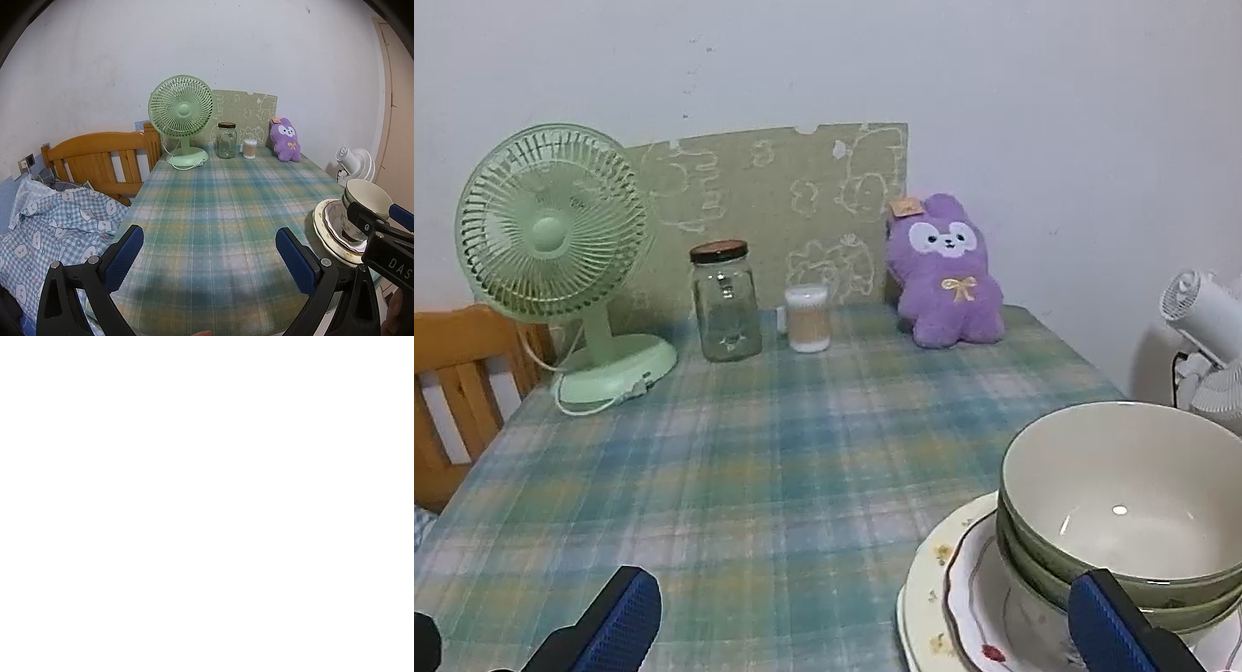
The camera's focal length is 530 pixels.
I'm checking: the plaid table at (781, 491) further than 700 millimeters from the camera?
no

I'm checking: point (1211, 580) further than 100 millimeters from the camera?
yes

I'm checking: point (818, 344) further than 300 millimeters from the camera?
yes

